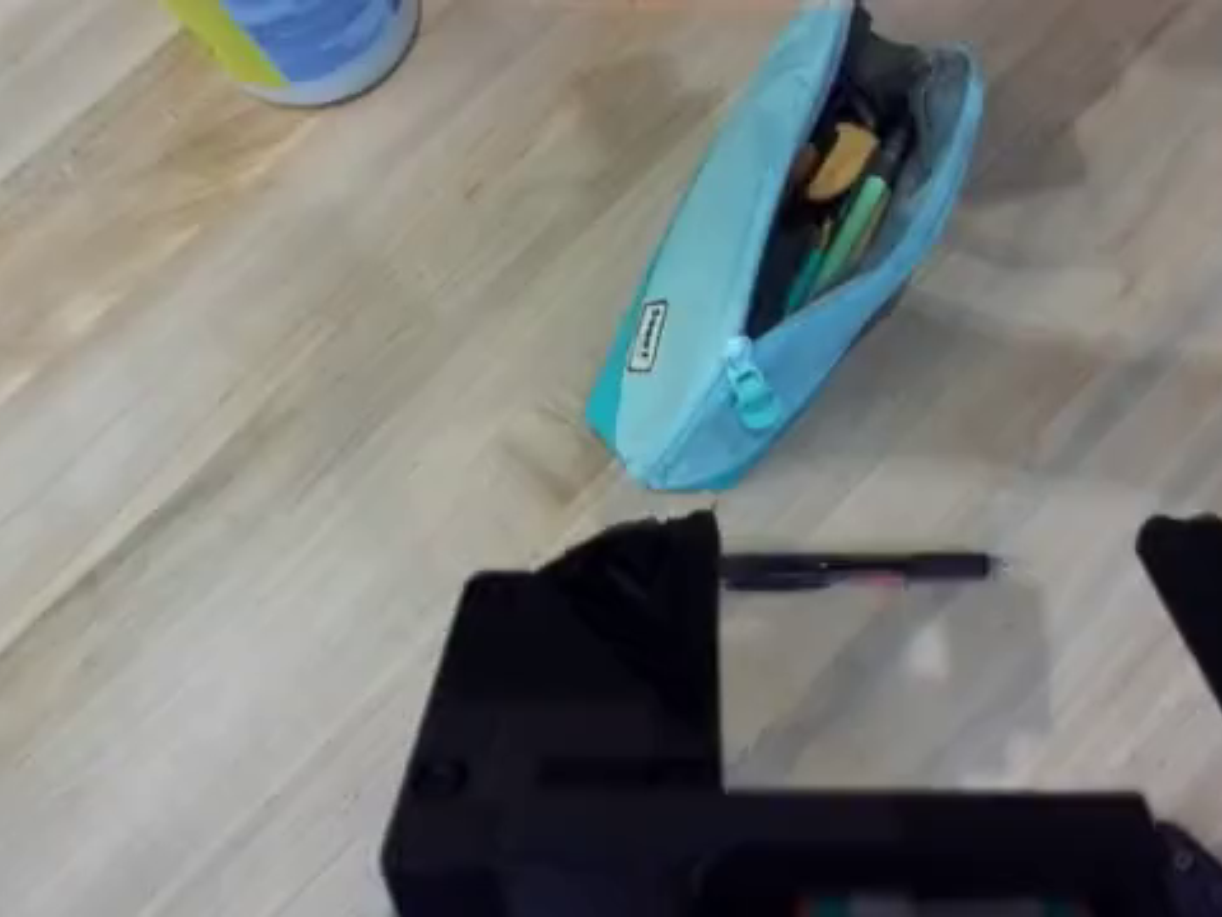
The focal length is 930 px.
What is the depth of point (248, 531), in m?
0.432
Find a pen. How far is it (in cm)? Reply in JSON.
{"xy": [754, 571], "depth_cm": 42.1}
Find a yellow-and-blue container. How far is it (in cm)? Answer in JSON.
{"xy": [306, 52], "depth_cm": 42.4}
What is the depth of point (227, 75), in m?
0.470
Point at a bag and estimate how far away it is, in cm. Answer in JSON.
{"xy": [719, 365], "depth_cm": 34.8}
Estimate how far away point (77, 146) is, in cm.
46.4
